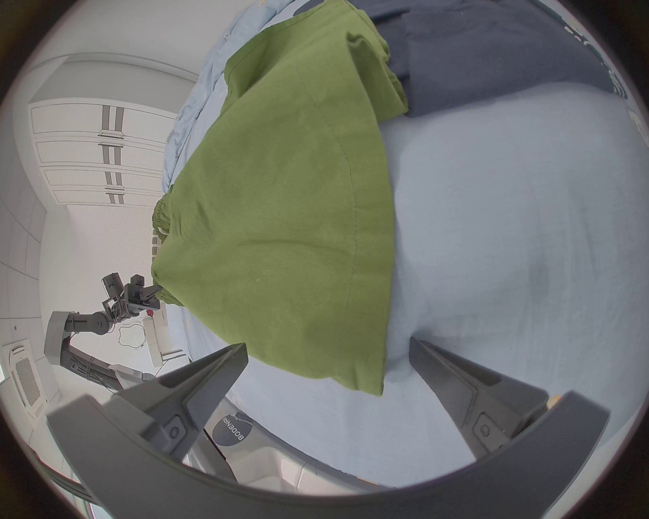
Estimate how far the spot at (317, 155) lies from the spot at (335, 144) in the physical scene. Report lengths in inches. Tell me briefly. Looks like 0.5 in.
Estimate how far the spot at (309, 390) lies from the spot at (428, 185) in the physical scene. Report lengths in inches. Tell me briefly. Looks like 6.3 in.
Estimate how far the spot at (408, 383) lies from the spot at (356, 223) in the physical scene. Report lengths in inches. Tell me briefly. Looks like 3.6 in.
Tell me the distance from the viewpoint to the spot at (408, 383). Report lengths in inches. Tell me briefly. About 3.0 in.
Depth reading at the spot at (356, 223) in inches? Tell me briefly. 3.7 in, roughly.
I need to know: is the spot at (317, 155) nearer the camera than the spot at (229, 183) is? yes
